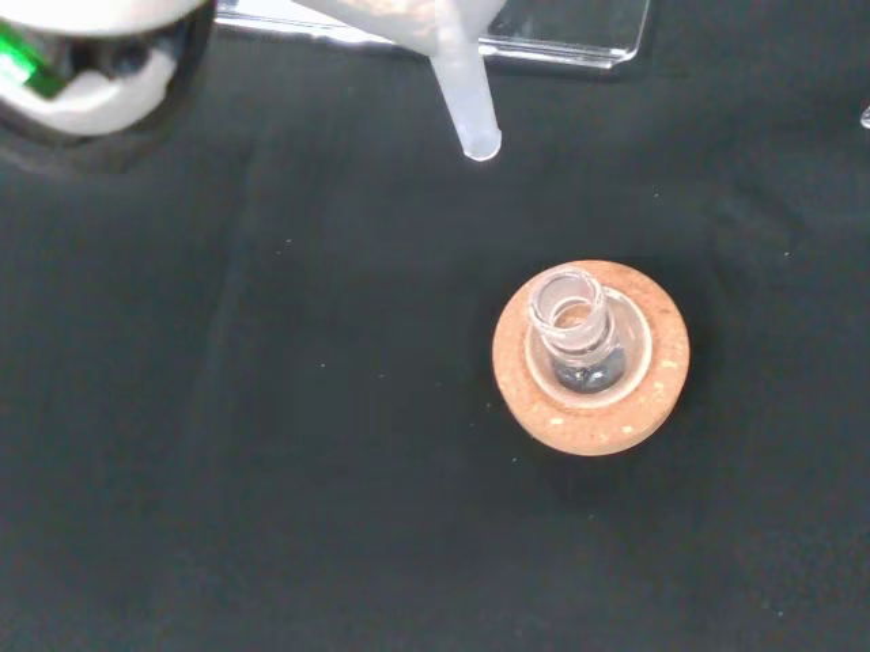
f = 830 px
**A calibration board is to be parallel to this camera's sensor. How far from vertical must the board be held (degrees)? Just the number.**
69

